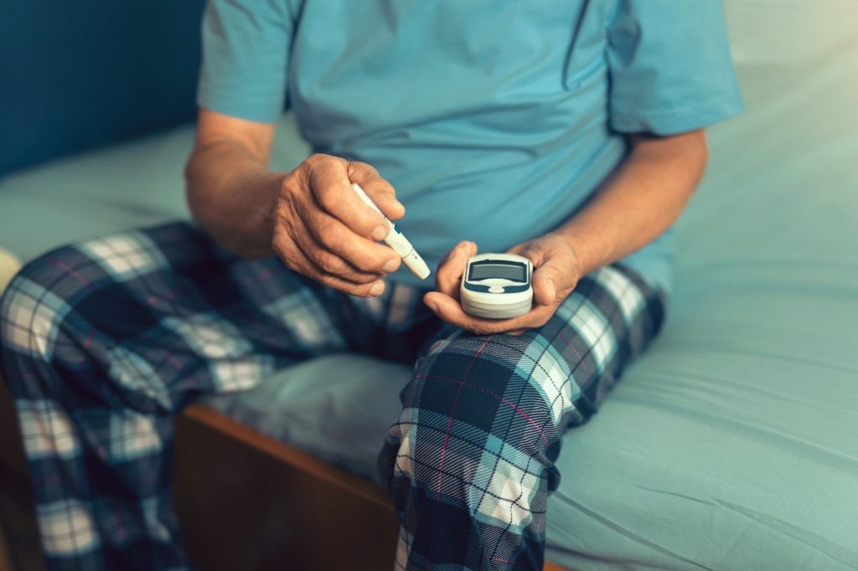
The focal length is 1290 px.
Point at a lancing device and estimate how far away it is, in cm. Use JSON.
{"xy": [397, 240], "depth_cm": 101.7}
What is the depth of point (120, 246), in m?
1.26
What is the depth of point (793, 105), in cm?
148.0
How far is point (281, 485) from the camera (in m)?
1.26
